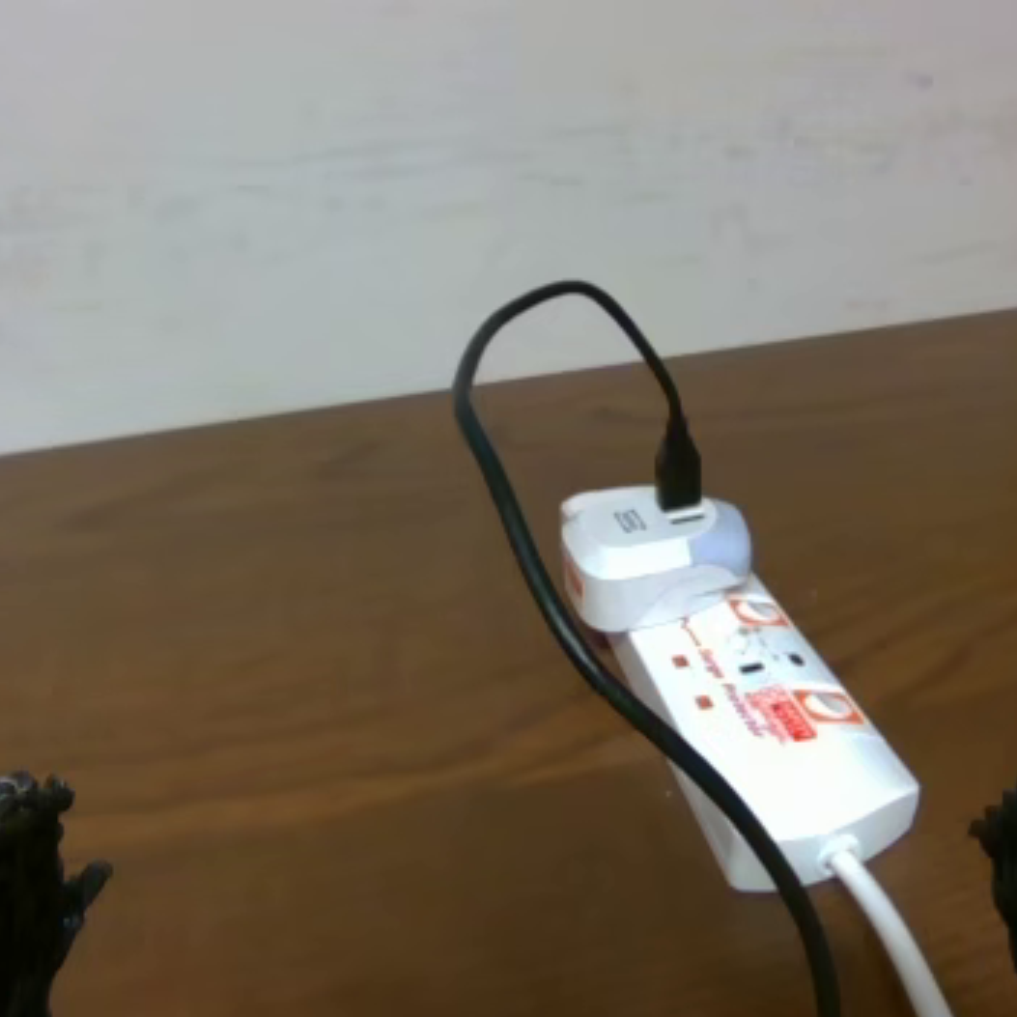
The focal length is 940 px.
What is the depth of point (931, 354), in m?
0.599
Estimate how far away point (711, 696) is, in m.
0.317
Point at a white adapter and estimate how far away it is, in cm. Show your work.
Position in the image: (731, 676)
Edges: (611, 490), (847, 848)
Span in the image = √((847 − 611)² + (848 − 490)²) = 429 px
Physical span ≈ 15.2 cm
Distance = focal length × physical span ÷ span in the image = 940 × 15.2 ÷ 429 = 33.3 cm
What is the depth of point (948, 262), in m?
0.648
